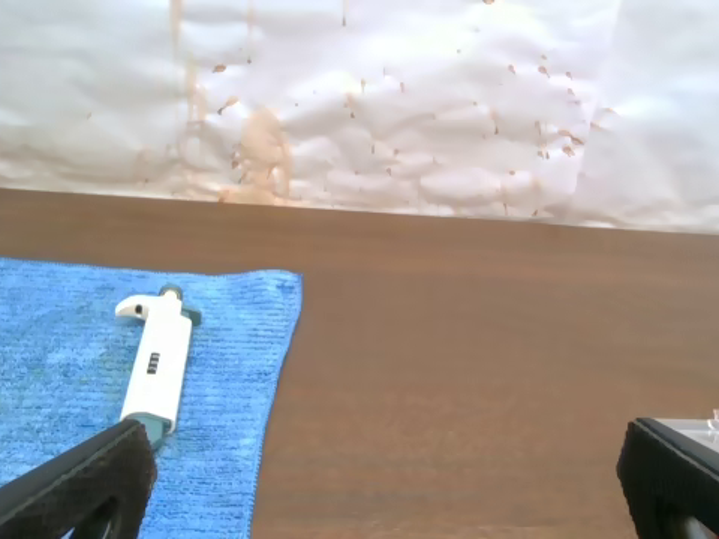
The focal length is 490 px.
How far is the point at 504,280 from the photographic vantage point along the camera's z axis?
485 mm

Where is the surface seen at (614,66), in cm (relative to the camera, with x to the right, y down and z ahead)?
(28.7, -22.8, 53.3)

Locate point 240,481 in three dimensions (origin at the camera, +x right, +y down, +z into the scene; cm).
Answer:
(-6.7, 11.9, 27.4)

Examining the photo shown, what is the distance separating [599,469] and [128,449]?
293 millimetres

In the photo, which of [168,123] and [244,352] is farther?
[168,123]

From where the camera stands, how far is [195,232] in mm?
542

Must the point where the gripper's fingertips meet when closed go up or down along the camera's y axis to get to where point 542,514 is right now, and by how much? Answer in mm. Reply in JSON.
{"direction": "down", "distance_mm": 102}

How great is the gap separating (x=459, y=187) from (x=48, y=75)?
0.496 meters

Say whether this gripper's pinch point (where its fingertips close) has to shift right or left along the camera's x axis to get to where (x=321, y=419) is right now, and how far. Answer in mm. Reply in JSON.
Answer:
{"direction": "left", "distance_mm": 28}

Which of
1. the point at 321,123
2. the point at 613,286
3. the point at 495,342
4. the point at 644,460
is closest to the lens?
the point at 644,460

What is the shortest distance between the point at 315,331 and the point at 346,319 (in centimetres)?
3.1

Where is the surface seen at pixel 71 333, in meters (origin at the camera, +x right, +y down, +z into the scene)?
(-0.220, 0.049, 0.375)

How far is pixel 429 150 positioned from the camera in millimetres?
582

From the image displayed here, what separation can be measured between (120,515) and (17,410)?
27.8cm

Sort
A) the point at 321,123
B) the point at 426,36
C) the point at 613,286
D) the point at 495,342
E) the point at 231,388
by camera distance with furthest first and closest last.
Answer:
the point at 321,123
the point at 426,36
the point at 613,286
the point at 495,342
the point at 231,388

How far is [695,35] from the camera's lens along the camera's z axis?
51.9 centimetres

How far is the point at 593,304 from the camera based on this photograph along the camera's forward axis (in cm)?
45.7

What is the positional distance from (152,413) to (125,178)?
41.7 centimetres

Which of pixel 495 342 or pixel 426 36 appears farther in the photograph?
pixel 426 36

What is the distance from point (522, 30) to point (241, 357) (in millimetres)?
448

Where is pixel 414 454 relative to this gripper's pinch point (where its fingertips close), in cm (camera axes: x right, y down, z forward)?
(3.1, 7.8, 20.2)

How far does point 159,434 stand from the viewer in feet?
0.949

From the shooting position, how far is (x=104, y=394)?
12.74 inches

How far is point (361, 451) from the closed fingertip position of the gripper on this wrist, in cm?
21.6

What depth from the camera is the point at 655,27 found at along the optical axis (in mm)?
516

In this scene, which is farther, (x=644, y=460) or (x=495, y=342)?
(x=495, y=342)

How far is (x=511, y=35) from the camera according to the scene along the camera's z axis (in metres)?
0.523
